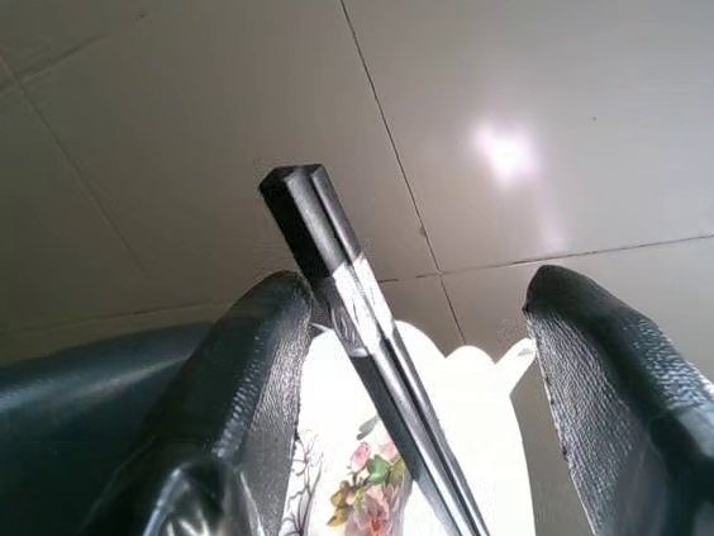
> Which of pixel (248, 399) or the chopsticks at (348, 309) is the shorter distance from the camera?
Pixel (248, 399).
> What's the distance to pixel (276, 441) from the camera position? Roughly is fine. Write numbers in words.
Seven centimetres.
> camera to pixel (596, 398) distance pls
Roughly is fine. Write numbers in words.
Seven centimetres.
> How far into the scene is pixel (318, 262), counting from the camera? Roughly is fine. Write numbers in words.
Ten centimetres.
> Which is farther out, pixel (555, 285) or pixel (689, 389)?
Pixel (555, 285).
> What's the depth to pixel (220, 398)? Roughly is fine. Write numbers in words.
Six centimetres.
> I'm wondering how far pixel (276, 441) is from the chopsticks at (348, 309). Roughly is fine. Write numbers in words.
Four centimetres.
